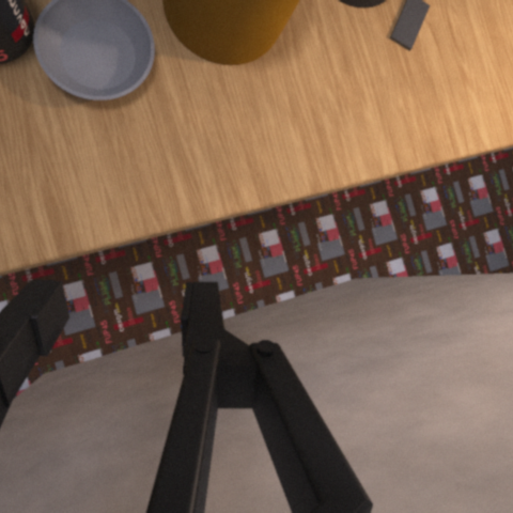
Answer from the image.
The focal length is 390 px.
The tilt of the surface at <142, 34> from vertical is 41 degrees.
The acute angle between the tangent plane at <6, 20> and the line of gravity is 0 degrees.
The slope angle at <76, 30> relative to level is 2 degrees.
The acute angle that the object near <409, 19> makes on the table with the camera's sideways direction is 65 degrees.
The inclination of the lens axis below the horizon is 74 degrees.
